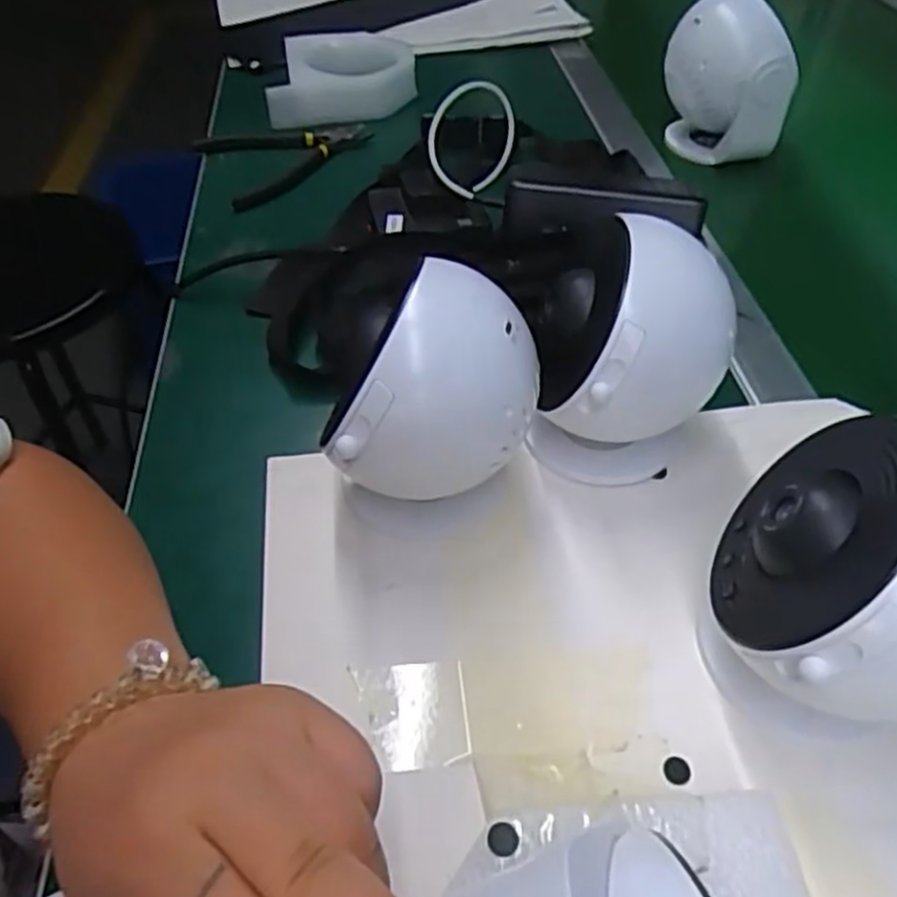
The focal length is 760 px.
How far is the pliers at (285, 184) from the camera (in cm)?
64.9
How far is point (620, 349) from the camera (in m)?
0.330
